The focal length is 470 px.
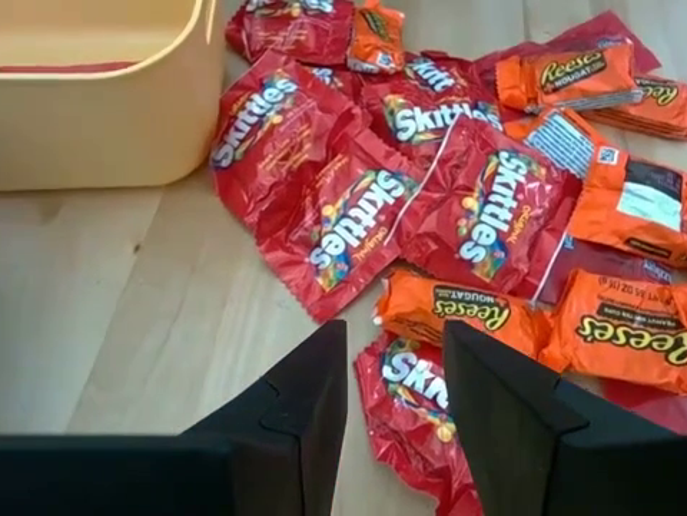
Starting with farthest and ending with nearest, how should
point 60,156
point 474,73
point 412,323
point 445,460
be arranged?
point 474,73, point 60,156, point 412,323, point 445,460

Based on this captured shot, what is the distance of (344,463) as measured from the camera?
174mm

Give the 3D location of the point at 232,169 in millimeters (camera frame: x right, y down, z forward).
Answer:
(-54, -43, 230)

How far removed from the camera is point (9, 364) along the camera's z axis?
19.3 cm

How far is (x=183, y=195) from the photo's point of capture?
0.770 ft

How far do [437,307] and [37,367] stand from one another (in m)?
0.16

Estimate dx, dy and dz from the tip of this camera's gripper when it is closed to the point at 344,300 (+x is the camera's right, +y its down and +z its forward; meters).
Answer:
(-0.014, -0.002, 0.093)

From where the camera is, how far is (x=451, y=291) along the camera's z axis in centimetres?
18.4

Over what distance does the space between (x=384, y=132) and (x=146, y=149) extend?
0.362ft

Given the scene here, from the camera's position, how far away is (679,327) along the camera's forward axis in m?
0.18

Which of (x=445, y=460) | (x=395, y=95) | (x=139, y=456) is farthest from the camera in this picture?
(x=395, y=95)

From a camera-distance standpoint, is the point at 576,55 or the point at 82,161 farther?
the point at 576,55

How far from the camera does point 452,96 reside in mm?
235

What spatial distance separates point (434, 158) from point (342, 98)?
0.06 metres

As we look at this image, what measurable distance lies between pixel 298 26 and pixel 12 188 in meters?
0.17

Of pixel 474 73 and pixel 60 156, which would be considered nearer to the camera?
pixel 60 156

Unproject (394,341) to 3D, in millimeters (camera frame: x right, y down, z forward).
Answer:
(21, 34, 189)

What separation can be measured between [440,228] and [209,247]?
107mm

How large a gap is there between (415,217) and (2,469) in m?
0.18

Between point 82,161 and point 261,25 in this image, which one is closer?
point 82,161

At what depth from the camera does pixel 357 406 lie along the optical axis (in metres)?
0.18

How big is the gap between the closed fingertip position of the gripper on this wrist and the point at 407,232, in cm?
10.3

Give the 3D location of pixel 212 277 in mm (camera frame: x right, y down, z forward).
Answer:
(-59, 9, 213)

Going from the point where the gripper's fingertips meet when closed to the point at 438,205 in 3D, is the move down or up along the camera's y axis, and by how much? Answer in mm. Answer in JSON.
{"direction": "up", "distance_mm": 44}

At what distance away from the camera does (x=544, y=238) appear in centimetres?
20.6

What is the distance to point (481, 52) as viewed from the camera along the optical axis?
0.29 meters

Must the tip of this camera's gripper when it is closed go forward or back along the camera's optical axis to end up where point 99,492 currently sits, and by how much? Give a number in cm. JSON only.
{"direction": "back", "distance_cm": 7.3}
